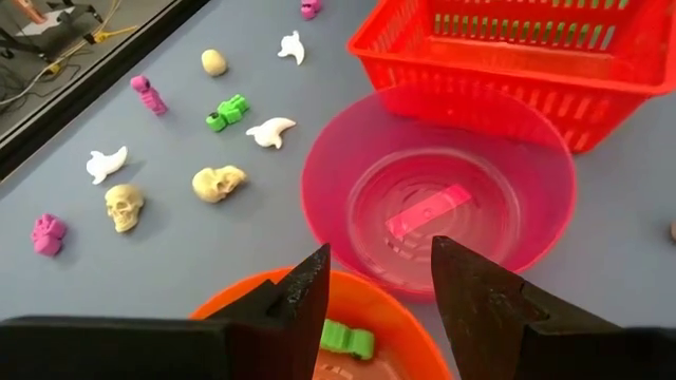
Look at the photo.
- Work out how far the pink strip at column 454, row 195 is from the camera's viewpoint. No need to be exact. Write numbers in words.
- one hundred ninety-four millimetres
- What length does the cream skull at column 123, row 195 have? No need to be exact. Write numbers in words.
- thirty-one millimetres
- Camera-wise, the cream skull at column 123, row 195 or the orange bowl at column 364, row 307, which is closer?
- the orange bowl
